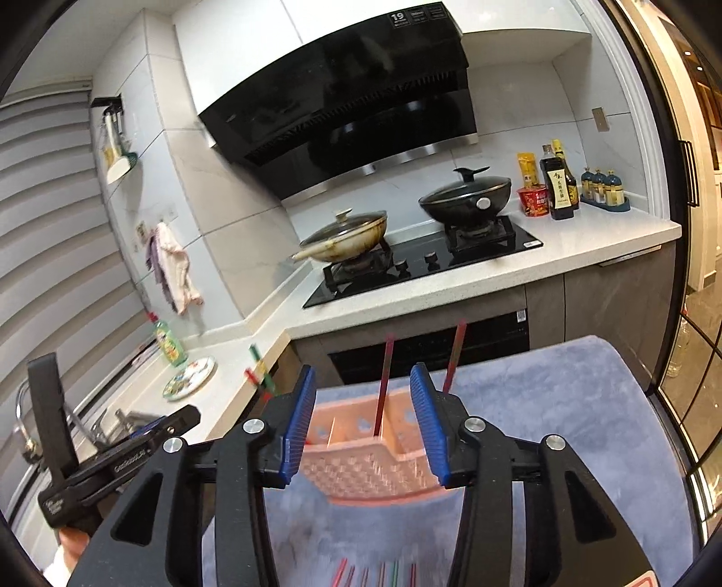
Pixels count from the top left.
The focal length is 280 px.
camera depth of the point at [182, 471]: 0.056 m
estimated depth of the point at [289, 300]: 1.041 m
camera range to the point at [267, 310]: 0.949 m
